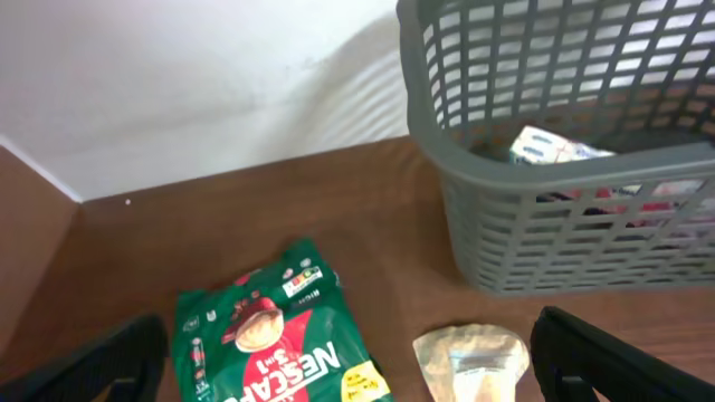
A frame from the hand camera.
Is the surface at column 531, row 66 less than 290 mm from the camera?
No
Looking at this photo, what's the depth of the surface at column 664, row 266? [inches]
Approximately 13.0 in.
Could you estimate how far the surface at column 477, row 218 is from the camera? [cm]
The surface at column 477, row 218 sits about 28.2 cm away.
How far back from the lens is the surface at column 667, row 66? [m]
Estimated at 0.441 m.
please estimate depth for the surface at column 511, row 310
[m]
Looks like 0.431 m.
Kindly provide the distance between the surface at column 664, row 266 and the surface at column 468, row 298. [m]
I'd say 0.197 m.
